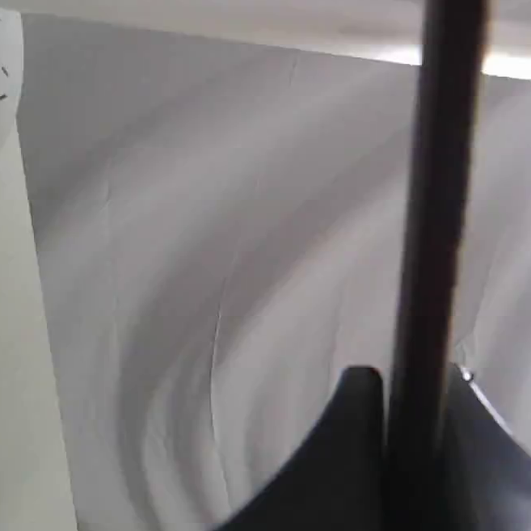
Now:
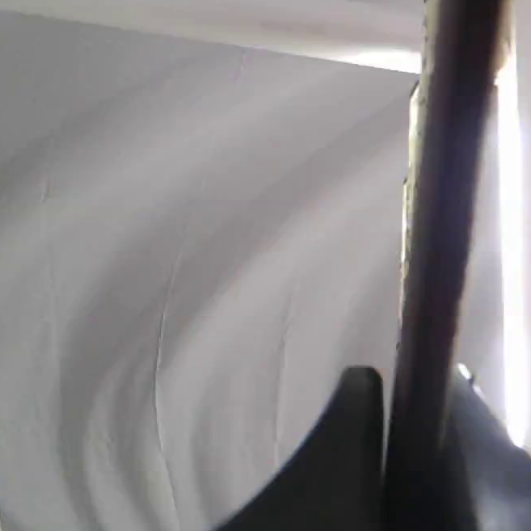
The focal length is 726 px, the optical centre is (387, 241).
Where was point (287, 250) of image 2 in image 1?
[338, 250]
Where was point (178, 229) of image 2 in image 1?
[232, 230]
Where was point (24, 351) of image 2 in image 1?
[86, 348]
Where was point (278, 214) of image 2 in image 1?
[330, 214]
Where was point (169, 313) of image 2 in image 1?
[224, 311]
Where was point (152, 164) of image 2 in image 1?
[208, 166]
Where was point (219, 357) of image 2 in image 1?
[272, 355]
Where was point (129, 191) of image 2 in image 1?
[186, 193]
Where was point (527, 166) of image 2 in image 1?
out of view
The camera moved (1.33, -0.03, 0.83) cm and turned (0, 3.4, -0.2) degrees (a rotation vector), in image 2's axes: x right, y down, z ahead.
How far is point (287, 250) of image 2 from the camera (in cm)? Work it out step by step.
In image 1: (338, 250)
Lens distortion: small
Without the rotation = (338, 250) rotated by (0, -3.4, 0.2) degrees = (294, 250)
Shift in x = 294 − 287 = 7 px, too small to triangulate
Depth by eye ≈ 140.1 cm
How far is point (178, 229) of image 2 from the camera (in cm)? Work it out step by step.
In image 1: (232, 230)
Lens distortion: small
Without the rotation = (232, 230) rotated by (0, -3.4, 0.2) degrees = (186, 229)
Shift in x = 186 − 178 = 8 px, too small to triangulate
Depth by eye ≈ 136.9 cm
